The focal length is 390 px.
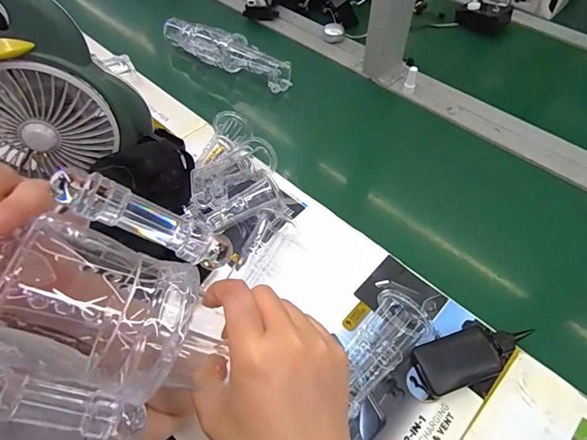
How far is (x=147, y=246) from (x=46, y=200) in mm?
53

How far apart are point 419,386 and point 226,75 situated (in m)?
0.677

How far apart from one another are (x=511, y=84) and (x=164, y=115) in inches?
32.55

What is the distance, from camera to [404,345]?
43.2cm

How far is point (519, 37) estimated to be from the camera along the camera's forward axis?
0.885m

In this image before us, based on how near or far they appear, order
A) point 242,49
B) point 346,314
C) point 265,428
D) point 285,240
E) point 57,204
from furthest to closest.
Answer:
point 242,49, point 285,240, point 346,314, point 265,428, point 57,204

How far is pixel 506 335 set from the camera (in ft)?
1.466

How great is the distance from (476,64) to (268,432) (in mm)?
1010

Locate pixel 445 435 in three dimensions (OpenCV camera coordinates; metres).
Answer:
(0.160, 0.227, 0.413)

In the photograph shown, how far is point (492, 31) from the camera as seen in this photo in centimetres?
88.7

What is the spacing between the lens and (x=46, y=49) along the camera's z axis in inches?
17.79

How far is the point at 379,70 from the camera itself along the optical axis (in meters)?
0.755

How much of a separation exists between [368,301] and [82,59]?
0.457 metres

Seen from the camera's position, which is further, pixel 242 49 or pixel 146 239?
pixel 242 49

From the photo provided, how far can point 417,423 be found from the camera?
0.421m

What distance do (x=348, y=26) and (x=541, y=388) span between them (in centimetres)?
79.2

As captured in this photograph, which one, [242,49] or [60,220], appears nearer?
[60,220]

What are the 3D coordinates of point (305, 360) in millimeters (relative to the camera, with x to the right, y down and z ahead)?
(6, 78, 218)

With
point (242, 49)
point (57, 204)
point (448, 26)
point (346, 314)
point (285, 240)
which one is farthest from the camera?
point (448, 26)

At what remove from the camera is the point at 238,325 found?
215mm

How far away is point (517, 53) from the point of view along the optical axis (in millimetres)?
912

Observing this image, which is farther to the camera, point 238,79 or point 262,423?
point 238,79

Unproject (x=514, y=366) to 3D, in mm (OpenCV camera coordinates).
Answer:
(252, 167, 448)
